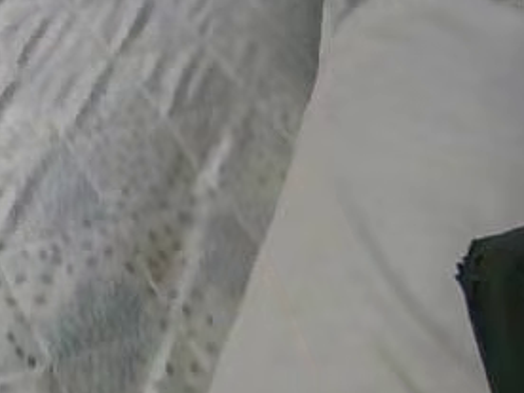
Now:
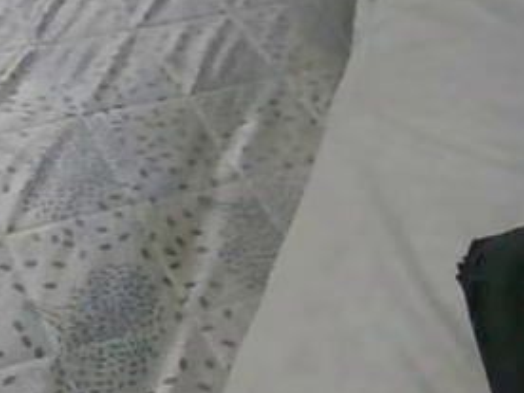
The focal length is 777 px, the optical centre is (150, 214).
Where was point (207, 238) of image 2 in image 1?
[188, 251]
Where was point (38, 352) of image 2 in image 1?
[31, 361]
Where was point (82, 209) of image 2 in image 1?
[68, 227]
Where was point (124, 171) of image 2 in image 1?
[107, 191]
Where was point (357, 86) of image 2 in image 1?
[325, 105]
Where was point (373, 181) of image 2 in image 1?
[342, 189]
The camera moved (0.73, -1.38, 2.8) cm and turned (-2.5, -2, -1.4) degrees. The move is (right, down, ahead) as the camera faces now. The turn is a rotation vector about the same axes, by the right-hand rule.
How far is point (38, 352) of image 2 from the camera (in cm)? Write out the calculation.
Same point in image 1: (31, 361)
Lens distortion: small
Without the rotation = (31, 361) rotated by (2.5, 2, 1.4) degrees = (56, 323)
Shift in y = 323 - 352 = -29 px
Pixels from centre = 323 - 214 = 109 px
Depth = (focal length · move down - pixels from centre · move ahead) / shift = (777 · (-1.38) - 109 · 2.8) / (-29) = (-1072.26 - 305.2) / (-29) = -1377.46 / (-29) = 47.5 cm
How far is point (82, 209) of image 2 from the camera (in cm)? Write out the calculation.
Same point in image 1: (68, 227)
Lens distortion: small
Without the rotation = (68, 227) rotated by (2.5, 2, 1.4) degrees = (95, 191)
Shift in y = 191 - 209 = -18 px
Pixels from centre = 191 - 214 = -23 px
Depth = (focal length · move down - pixels from centre · move ahead) / shift = (777 · (-1.38) - (-23) · 2.8) / (-18) = (-1072.26 - (-64.4)) / (-18) = -1007.86 / (-18) = 56.0 cm
